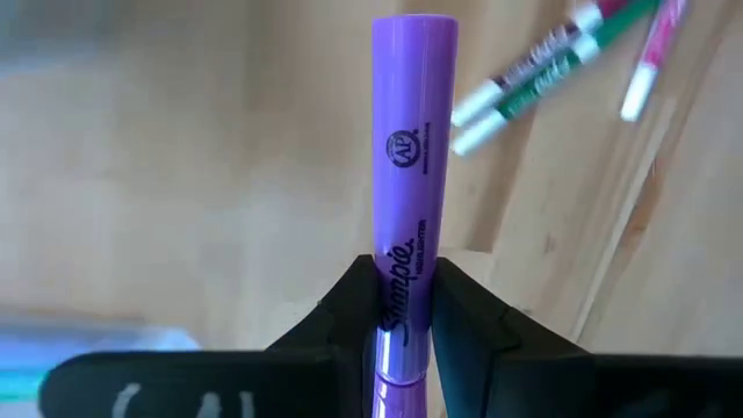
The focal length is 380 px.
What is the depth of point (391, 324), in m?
0.09
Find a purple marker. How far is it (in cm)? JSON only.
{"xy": [412, 174], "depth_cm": 8.0}
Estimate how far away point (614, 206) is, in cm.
23.8
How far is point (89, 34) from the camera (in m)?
0.17
